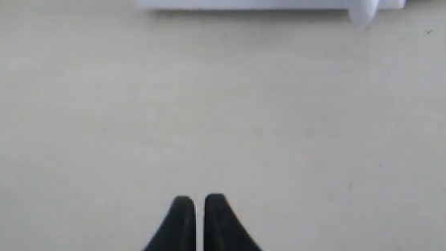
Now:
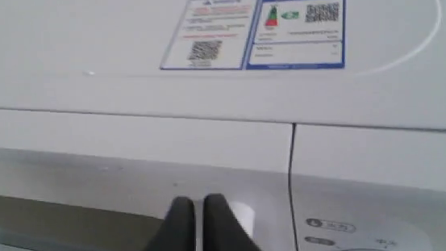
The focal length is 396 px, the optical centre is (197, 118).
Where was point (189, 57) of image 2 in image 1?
out of view
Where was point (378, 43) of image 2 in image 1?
out of view
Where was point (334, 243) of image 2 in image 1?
out of view
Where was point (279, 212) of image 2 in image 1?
out of view
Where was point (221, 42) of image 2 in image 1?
out of view
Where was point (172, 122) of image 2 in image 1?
out of view
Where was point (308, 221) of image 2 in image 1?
out of view
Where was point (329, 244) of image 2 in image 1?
out of view
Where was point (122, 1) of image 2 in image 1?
out of view
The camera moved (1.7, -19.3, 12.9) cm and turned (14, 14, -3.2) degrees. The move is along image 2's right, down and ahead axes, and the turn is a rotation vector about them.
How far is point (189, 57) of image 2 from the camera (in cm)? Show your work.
Match in image 1: out of view, so can't triangulate
Estimated depth ~ 22.0 cm
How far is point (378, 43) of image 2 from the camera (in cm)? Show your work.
Match in image 1: out of view, so can't triangulate
Estimated depth ~ 19.2 cm
